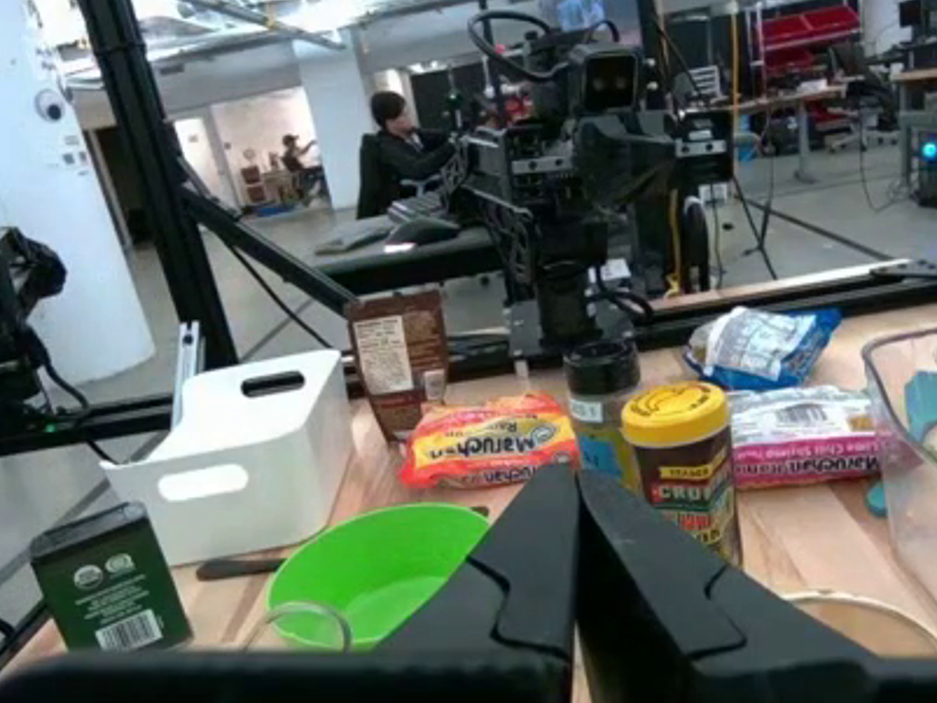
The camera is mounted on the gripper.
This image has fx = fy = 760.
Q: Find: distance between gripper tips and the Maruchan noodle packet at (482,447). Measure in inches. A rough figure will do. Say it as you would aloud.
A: seventeen inches
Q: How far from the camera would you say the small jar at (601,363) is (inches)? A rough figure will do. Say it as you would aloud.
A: seventeen inches
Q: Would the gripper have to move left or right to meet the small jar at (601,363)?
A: right
